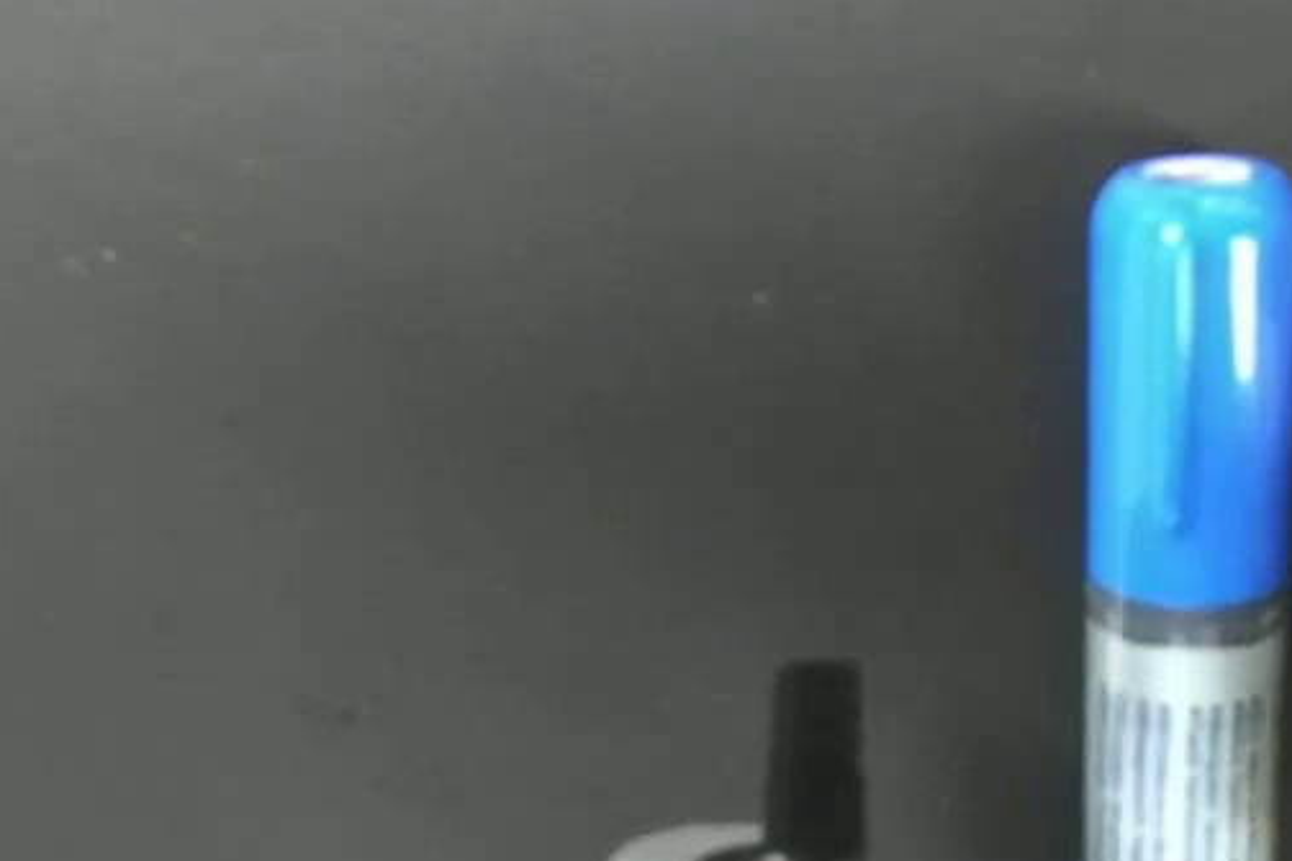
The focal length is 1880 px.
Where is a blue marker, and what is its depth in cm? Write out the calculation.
Pixel: (1195, 232)
Edge pixels: (1088, 667), (1281, 669)
Apparent size = √((1281 − 1088)² + (669 − 667)²) = 193 px
Real size ≈ 1.7 cm
Distance = focal length × real size / apparent size = 1880 × 1.7 / 193 = 16.6 cm
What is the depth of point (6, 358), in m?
0.18
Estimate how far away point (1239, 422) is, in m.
0.16
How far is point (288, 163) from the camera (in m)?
0.17
